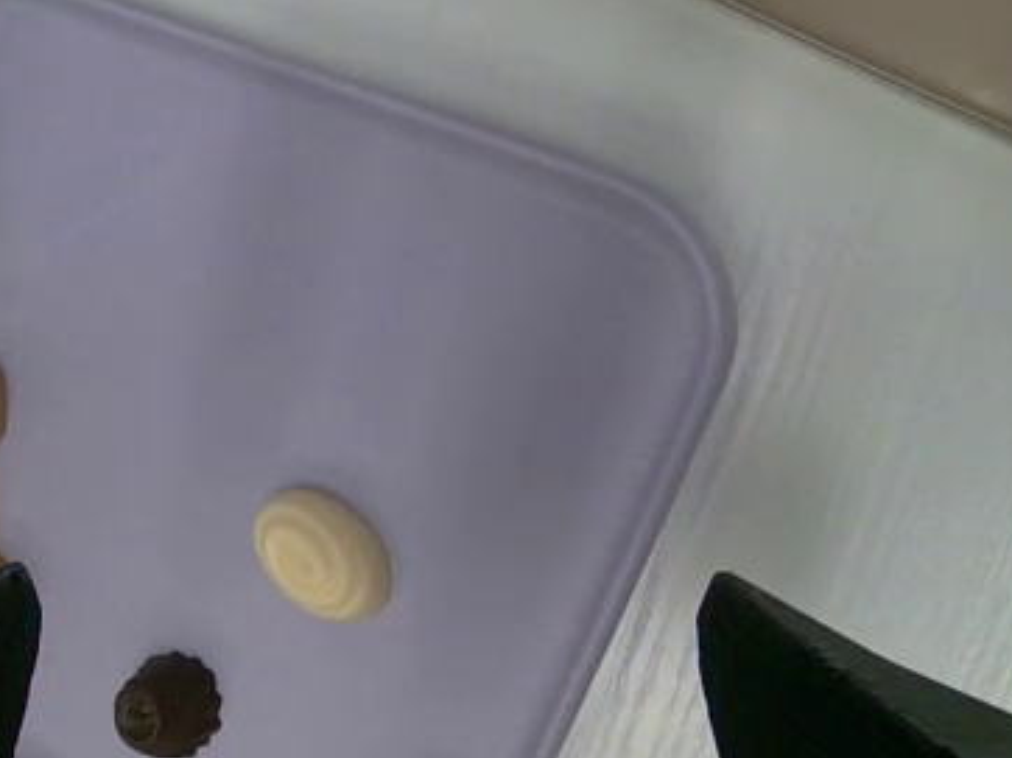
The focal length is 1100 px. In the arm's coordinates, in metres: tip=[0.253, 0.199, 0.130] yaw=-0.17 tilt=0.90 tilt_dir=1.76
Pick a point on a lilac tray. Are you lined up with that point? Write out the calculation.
Lilac tray: at (247, 272)
Where the gripper would land if lowered vertically: (574, 520)
Error right in the picture ~ -0.086 m
Error up in the picture ~ 0.060 m
Picture right, in the arm's axes = (cos(yaw), sin(yaw)) = (cos(-0.17), sin(-0.17)) = (0.986, -0.169)
Picture up, in the arm's axes = (-sin(yaw), cos(yaw)) = (0.169, 0.986)
Move = error right * picture right + error up * picture up = -0.086 * (0.986, -0.169) + 0.060 * (0.169, 0.986) = (-0.075, 0.074) m
New position = tip + move = (0.253, 0.199) + (-0.075, 0.074) = (0.178, 0.273) m
Length of the move = sqrt((-0.075)**2 + 0.074**2) = 0.105 m
Lined up (within 0.02 m)? 0.105 >= 0.02, so no
